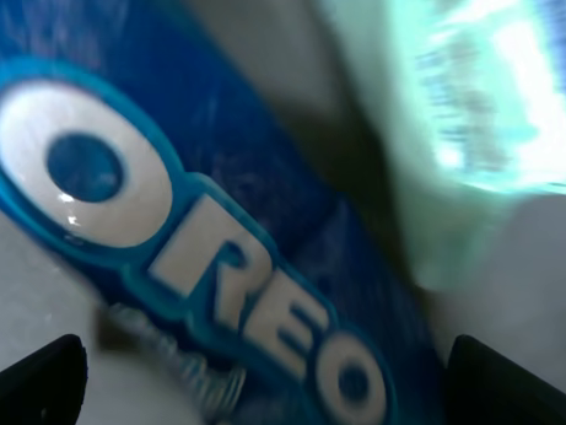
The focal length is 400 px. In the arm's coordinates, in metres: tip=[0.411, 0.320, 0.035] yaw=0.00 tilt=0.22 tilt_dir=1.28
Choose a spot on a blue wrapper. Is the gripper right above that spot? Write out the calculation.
Blue wrapper: pixel (74, 95)
Going straight down, the gripper lands at: (253, 337)
Gap right in the picture ≈ -0.033 m
Gap up in the picture ≈ 0.059 m
Picture right, in the arm's axes = (cos(yaw), sin(yaw)) = (cos(0.00), sin(0.00)) = (1.000, 0.000)
Picture up, in the arm's axes = (-sin(yaw), cos(yaw)) = (0.000, 1.000)
Move = gap right · picture right + gap up · picture up = -0.033 · (1.000, 0.000) + 0.059 · (0.000, 1.000) = (-0.033, 0.059) m
Goal = tip + move = (0.411, 0.320) + (-0.033, 0.059) = (0.378, 0.379) m
Length of the move = √((-0.033)² + 0.059²) = 0.068 m
Lined up (within 0.02 m)? 0.068 ≥ 0.02, so no
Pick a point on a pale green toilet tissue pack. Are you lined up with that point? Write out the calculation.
Pale green toilet tissue pack: pixel (501, 79)
Going straight down, the gripper lands at: (253, 337)
Gap right in the picture ≈ 0.036 m
Gap up in the picture ≈ 0.062 m
Picture right, in the arm's axes = (cos(yaw), sin(yaw)) = (cos(0.00), sin(0.00)) = (1.000, 0.000)
Picture up, in the arm's axes = (-sin(yaw), cos(yaw)) = (0.000, 1.000)
Move = gap right · picture right + gap up · picture up = 0.036 · (1.000, 0.000) + 0.062 · (0.000, 1.000) = (0.036, 0.062) m
Goal = tip + move = (0.411, 0.320) + (0.036, 0.062) = (0.447, 0.382) m
Length of the move = √(0.036² + 0.062²) = 0.072 m
Lined up (within 0.02 m)? 0.072 ≥ 0.02, so no
